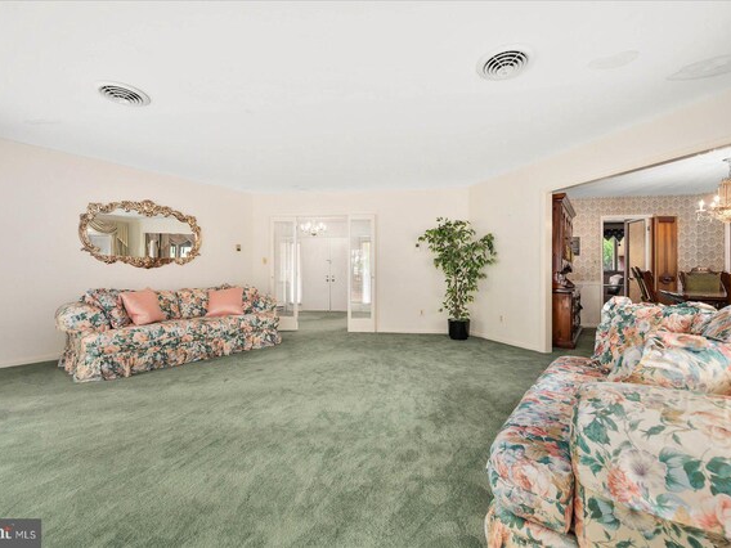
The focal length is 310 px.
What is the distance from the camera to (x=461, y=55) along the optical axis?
204cm

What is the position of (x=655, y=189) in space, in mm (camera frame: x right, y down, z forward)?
(4953, -1442, 5361)

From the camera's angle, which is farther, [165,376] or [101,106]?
[165,376]

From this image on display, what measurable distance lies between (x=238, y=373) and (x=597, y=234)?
6.58 metres

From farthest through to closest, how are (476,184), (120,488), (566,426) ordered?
1. (476,184)
2. (120,488)
3. (566,426)

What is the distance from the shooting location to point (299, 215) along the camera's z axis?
5.86 metres

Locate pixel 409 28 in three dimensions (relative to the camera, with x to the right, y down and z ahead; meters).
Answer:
(0.26, -1.43, 1.82)

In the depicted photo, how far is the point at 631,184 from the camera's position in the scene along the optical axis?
5053 mm

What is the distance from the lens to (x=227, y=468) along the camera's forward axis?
5.71 ft

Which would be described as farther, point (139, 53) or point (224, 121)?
point (224, 121)

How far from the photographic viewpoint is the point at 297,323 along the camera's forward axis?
6.23 m

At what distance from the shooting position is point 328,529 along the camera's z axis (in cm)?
134

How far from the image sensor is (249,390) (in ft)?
9.41

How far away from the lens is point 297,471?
1716mm

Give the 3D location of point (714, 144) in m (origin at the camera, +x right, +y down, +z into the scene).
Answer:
(2.78, -1.03, 2.50)

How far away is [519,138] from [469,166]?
3.21 ft

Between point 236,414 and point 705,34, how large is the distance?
13.0 feet

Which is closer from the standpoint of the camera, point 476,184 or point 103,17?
point 103,17

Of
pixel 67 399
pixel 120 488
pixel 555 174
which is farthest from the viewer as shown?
pixel 555 174

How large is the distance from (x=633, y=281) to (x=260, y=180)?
7047 mm

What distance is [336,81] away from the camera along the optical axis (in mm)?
2317

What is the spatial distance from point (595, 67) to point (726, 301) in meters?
2.89

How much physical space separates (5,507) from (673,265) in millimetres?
8323
